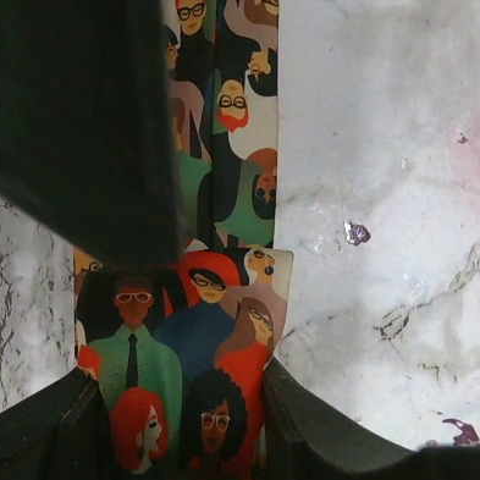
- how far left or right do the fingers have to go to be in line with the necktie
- 11 mm to the left.
